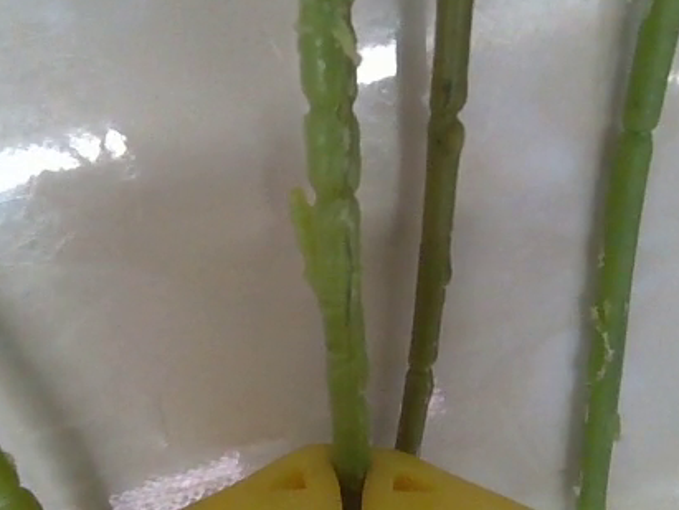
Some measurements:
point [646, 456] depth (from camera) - 11.5 centimetres
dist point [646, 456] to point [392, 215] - 6.7 centimetres
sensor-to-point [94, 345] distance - 8.9 centimetres
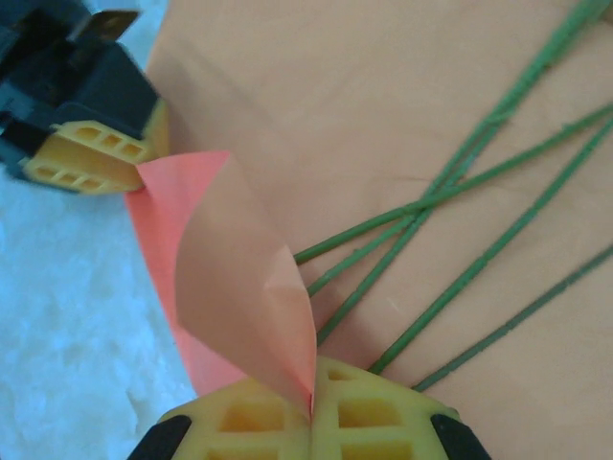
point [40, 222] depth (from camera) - 28.1 centimetres
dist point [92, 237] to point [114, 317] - 6.5 centimetres
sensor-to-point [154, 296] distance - 23.8 centimetres
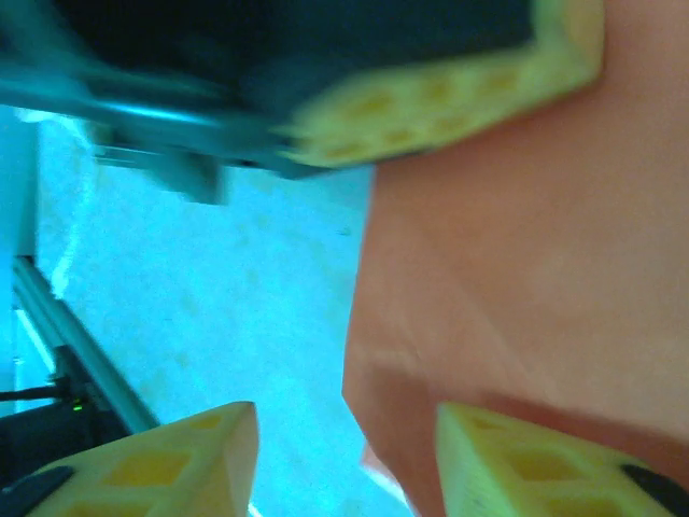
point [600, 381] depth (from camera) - 10.9 centimetres
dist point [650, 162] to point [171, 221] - 23.9 centimetres
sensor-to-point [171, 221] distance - 25.8 centimetres
